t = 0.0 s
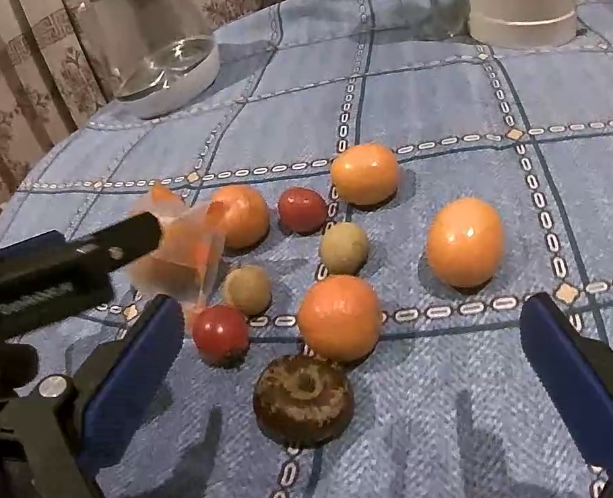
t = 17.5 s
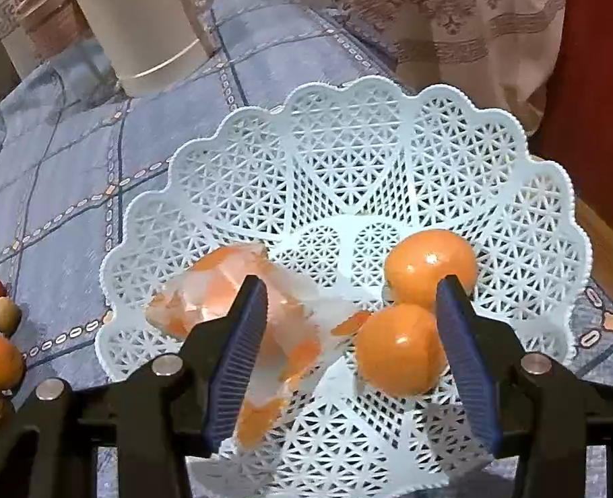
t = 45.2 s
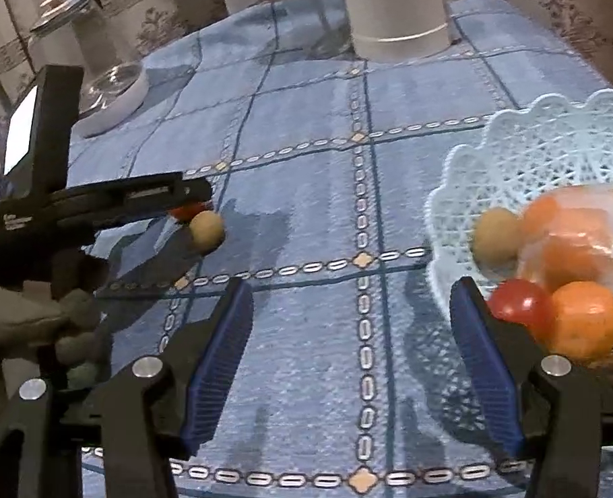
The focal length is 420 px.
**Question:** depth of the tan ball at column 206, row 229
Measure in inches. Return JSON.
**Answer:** {"value_in": 11.1}

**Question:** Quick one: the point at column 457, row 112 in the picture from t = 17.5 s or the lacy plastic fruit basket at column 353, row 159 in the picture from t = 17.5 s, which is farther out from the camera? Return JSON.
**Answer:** {"value": "lacy plastic fruit basket at column 353, row 159 in the picture from t = 17.5 s"}

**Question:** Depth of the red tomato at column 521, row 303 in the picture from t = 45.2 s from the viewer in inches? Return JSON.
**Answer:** {"value_in": 5.9}

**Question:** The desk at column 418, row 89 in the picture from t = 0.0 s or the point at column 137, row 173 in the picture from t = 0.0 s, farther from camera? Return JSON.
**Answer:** {"value": "point at column 137, row 173 in the picture from t = 0.0 s"}

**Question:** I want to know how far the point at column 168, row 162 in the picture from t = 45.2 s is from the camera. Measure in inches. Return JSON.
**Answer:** {"value_in": 15.5}

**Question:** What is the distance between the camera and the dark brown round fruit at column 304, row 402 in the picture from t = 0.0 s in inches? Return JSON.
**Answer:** {"value_in": 6.3}

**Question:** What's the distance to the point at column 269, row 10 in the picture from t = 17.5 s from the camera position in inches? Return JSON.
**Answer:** {"value_in": 18.1}

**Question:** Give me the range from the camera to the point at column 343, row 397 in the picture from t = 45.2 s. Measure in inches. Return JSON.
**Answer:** {"value_in": 7.6}

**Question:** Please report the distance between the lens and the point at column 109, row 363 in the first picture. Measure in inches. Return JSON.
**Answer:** {"value_in": 3.2}

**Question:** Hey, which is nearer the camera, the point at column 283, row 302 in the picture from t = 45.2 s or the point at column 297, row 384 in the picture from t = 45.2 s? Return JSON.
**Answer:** {"value": "point at column 297, row 384 in the picture from t = 45.2 s"}

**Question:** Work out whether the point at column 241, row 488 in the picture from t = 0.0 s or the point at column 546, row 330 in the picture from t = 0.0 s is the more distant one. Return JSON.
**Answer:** {"value": "point at column 241, row 488 in the picture from t = 0.0 s"}

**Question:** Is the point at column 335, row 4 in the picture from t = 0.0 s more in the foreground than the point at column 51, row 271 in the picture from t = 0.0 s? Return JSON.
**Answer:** {"value": false}

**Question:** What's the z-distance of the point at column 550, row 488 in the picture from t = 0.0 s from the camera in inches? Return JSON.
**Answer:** {"value_in": 4.6}

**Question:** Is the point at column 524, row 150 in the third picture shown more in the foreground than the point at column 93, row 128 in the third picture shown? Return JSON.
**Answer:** {"value": true}

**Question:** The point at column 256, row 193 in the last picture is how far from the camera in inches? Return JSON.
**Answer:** {"value_in": 12.7}

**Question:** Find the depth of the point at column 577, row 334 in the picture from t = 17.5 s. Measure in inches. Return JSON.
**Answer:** {"value_in": 6.3}

